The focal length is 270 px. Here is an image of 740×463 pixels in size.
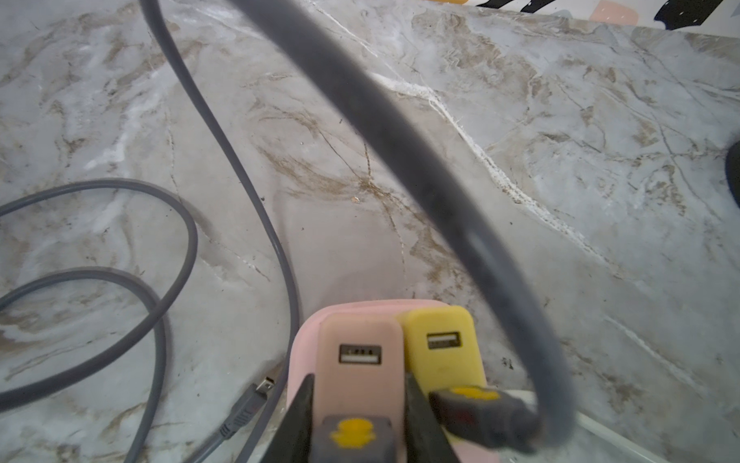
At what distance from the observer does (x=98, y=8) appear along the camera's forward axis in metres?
0.228

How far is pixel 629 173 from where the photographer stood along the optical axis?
0.231m

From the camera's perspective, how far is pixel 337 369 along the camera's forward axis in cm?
7.6

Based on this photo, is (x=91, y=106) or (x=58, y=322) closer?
(x=58, y=322)

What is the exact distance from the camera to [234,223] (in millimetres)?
180

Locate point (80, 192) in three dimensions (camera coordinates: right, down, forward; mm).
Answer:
(-193, -24, 174)

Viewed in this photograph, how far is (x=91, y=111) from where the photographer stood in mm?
195

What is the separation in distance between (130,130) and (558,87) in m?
0.357

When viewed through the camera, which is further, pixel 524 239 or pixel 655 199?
pixel 655 199

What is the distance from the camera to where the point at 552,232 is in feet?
0.673

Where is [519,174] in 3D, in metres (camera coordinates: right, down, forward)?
(0.115, -0.041, 0.219)

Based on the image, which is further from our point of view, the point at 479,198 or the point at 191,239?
the point at 479,198

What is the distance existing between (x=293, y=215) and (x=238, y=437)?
4.78 inches

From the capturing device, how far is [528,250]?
19.8cm

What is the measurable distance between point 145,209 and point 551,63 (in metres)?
0.358

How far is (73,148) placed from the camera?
0.183 meters

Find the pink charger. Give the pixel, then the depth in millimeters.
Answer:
(360, 339), 79 millimeters

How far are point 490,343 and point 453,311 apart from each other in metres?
0.096
